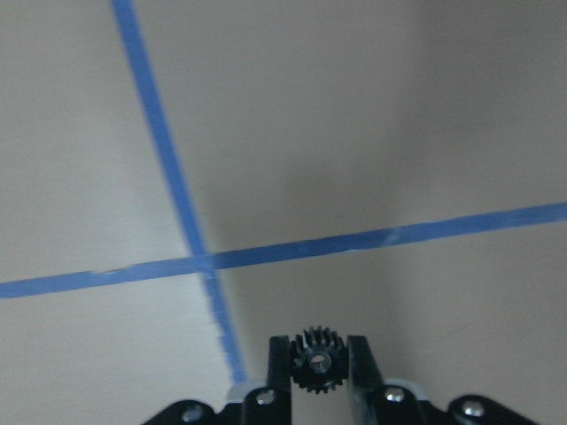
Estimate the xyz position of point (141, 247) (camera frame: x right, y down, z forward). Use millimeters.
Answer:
(-80, 18, 227)

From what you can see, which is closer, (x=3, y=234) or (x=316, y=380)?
(x=316, y=380)

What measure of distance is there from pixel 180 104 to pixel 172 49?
0.026 meters

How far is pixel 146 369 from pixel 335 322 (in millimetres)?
119

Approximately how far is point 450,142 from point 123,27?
16.7 cm

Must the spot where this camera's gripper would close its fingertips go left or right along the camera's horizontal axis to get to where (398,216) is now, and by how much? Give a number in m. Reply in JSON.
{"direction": "right", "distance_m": 0.047}

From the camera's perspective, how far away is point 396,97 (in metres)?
0.199

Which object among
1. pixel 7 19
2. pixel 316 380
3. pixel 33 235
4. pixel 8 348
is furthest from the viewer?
pixel 8 348

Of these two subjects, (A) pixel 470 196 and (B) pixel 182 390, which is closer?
(A) pixel 470 196

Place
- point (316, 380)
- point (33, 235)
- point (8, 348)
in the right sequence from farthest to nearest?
1. point (8, 348)
2. point (33, 235)
3. point (316, 380)

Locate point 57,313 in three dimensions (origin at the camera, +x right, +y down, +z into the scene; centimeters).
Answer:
(-13.5, 5.9, 24.2)

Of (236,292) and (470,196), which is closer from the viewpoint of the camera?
(470,196)

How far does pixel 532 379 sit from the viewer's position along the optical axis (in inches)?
9.56

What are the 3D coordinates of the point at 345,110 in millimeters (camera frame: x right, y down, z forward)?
(29, -51, 202)

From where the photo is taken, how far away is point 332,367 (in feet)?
0.448

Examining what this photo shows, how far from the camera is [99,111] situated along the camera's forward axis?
20.6 centimetres

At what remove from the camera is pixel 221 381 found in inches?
9.92

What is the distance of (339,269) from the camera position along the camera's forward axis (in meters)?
0.227

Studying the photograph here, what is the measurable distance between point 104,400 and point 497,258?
9.89 inches

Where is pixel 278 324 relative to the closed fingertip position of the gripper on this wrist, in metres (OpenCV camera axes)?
(-0.017, 0.007, 0.079)

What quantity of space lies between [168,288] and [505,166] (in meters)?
0.191

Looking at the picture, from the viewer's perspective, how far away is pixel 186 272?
0.231m

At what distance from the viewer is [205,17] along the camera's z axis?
0.192 m

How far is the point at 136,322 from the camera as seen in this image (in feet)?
0.794

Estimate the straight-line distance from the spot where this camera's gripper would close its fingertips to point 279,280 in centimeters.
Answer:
7.5

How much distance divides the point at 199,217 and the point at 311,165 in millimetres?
66

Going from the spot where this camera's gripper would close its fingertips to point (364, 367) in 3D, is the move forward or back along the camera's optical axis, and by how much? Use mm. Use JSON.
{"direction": "back", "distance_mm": 31}
